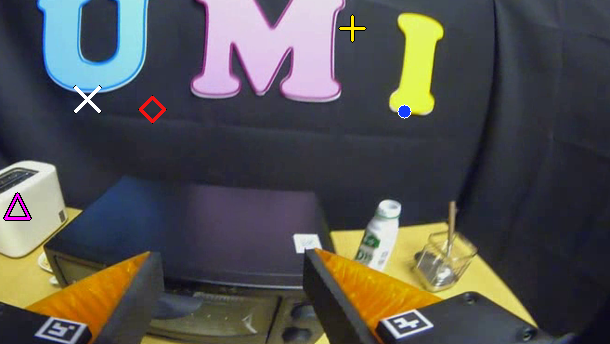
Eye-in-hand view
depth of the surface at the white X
0.599 meters

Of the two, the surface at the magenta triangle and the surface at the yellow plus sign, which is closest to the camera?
the surface at the magenta triangle

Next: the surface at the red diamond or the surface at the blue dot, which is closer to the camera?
the surface at the red diamond

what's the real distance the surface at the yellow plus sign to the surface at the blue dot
0.313 meters

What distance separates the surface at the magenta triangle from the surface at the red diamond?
0.427 meters

